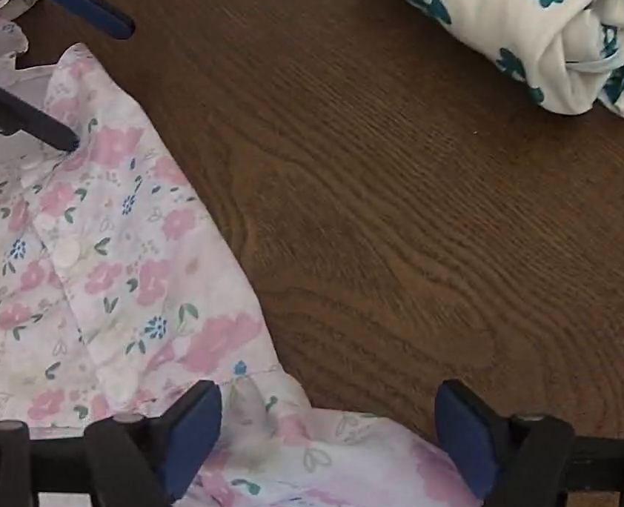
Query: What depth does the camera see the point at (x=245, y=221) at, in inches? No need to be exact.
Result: 9 inches
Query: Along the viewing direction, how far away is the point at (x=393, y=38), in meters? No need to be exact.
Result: 0.26 meters
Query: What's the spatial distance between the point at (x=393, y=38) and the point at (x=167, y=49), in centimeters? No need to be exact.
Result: 12 centimeters
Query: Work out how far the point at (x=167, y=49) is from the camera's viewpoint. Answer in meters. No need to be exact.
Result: 0.29 meters
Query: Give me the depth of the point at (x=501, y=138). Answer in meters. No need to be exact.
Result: 0.23 meters
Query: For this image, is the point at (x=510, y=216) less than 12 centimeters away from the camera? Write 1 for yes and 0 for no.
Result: 0
